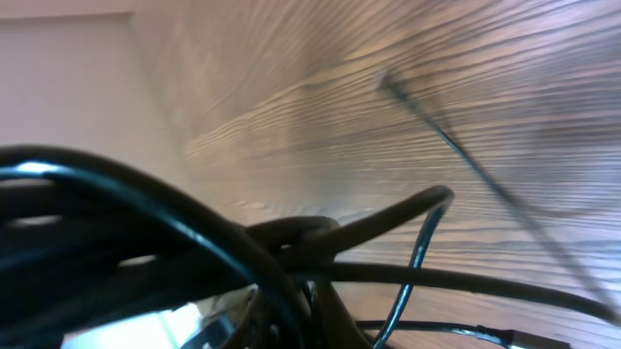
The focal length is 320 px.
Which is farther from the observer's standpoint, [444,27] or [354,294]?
[354,294]

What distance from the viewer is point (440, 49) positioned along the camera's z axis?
0.230 metres

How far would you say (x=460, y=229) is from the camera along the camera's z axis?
0.271 meters

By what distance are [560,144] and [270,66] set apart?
0.325 meters

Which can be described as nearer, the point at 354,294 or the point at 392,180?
the point at 392,180

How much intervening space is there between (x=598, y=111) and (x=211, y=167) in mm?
714

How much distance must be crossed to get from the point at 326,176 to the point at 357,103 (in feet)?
0.386

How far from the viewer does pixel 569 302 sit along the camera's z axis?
220 millimetres

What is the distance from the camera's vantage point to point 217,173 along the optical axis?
743 mm

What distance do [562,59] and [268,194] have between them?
452 mm

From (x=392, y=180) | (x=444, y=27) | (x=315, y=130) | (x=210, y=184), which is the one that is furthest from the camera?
(x=210, y=184)

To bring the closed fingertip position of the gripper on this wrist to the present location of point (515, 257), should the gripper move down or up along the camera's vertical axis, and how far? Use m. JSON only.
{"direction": "down", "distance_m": 0.030}

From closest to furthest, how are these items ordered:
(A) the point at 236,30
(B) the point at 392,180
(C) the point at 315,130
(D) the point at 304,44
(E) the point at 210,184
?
(B) the point at 392,180
(D) the point at 304,44
(C) the point at 315,130
(A) the point at 236,30
(E) the point at 210,184

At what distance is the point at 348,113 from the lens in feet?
1.078

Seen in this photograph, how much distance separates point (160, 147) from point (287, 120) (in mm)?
632

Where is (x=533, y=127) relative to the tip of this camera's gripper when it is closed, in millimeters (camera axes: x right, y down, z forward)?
(145, -64, 106)

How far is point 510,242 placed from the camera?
0.787 ft

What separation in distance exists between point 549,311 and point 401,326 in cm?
17.9

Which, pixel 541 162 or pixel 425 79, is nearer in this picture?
pixel 541 162

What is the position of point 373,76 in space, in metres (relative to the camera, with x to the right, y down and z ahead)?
(0.060, -0.088, 0.287)

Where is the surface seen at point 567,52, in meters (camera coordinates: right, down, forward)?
(0.145, -0.067, 0.175)

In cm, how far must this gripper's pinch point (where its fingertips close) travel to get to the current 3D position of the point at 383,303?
34.8

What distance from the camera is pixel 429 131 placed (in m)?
0.261

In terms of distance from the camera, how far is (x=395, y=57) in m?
0.262

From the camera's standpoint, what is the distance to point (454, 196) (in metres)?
0.264

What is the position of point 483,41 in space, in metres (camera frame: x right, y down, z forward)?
(0.116, -0.087, 0.205)

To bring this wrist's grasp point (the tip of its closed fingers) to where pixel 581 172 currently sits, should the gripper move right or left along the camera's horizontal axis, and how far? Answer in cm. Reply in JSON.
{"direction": "right", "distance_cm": 16.6}
